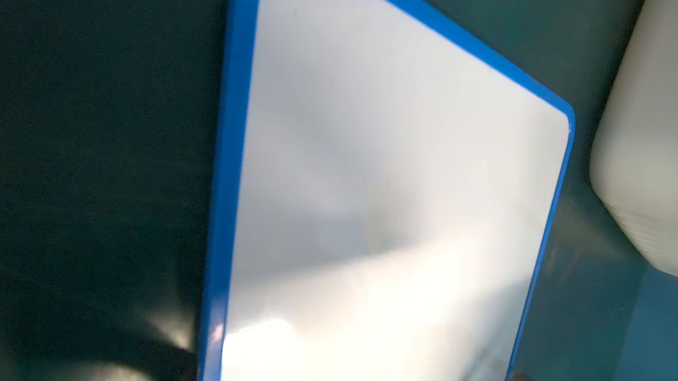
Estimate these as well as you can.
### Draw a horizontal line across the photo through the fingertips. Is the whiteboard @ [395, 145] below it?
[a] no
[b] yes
a

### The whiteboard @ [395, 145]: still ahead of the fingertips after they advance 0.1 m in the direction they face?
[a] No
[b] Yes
a

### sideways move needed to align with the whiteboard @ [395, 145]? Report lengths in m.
Right by 0.016 m

